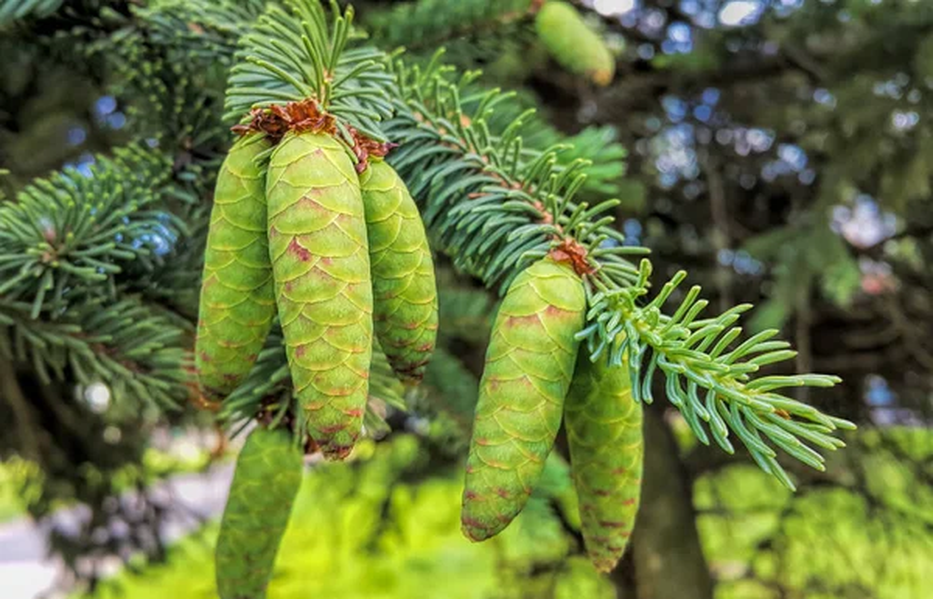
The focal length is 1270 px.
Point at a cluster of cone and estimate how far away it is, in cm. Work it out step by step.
Location: (314, 269)
Edges: (293, 105), (339, 456)
Apparent span = √((339 − 293)² + (456 − 105)²) = 354 px
Physical span ≈ 6.9 cm
Distance from the camera = focal length × physical span ÷ apparent span = 1270 × 6.9 ÷ 354 = 24.8 cm
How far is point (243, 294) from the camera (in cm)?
25.0
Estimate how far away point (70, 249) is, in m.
0.30
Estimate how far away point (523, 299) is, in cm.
24.9
